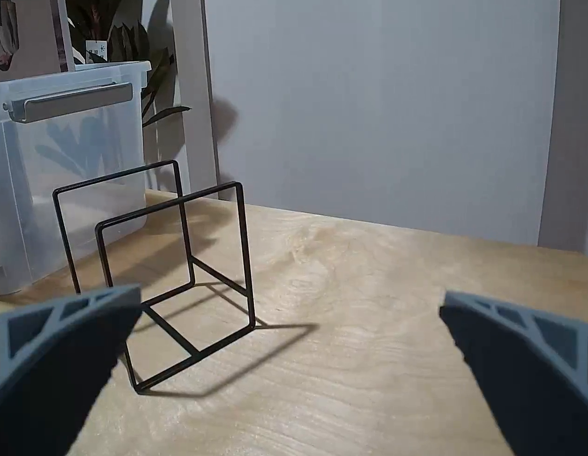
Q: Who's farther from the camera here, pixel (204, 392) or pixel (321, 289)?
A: pixel (321, 289)
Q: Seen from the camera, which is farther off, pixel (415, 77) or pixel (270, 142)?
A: pixel (270, 142)
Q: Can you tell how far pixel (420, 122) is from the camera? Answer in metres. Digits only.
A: 1.34
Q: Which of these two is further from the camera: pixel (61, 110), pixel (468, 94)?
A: pixel (468, 94)
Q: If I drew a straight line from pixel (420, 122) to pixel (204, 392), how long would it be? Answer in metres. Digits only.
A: 1.18
